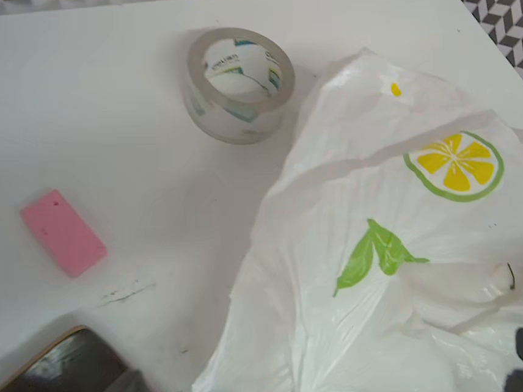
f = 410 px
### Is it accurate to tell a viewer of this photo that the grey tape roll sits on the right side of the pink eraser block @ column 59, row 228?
Yes

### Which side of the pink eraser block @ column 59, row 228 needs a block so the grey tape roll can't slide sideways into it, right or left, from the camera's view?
Right

